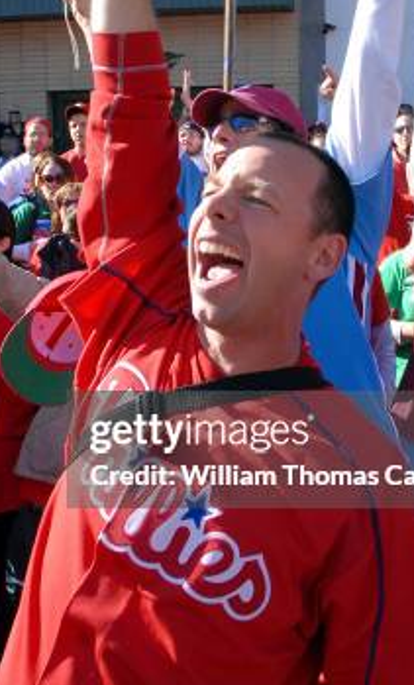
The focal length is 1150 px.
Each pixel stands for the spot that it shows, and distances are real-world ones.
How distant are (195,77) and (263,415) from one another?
13.4m

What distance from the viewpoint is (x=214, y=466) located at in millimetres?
1738

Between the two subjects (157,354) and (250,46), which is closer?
(157,354)

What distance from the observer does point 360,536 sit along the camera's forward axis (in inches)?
66.9

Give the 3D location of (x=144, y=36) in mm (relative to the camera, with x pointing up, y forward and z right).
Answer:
(537, 1989, -110)

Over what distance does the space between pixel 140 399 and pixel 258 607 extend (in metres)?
0.36

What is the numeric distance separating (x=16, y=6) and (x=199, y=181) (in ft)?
40.7

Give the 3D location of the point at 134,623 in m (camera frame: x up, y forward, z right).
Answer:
(-0.40, 1.70, -0.11)

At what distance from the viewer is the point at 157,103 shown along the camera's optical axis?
2.01 m

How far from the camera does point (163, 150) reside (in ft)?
6.65

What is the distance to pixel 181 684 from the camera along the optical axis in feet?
5.47

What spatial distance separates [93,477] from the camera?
1832 mm

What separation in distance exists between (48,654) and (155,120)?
90 centimetres

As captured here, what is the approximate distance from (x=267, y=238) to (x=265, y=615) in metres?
0.57

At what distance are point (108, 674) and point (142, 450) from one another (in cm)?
33

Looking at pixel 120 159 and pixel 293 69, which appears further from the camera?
pixel 293 69

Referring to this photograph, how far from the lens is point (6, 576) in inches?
167

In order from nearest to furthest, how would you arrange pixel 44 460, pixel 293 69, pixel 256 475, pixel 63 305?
pixel 256 475 < pixel 63 305 < pixel 44 460 < pixel 293 69

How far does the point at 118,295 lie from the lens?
201cm

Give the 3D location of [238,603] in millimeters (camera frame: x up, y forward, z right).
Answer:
(-371, 1683, 45)

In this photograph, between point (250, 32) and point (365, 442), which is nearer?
point (365, 442)

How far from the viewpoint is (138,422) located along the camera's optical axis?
1.80 m

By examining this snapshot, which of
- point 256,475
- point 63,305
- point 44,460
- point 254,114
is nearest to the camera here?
point 256,475
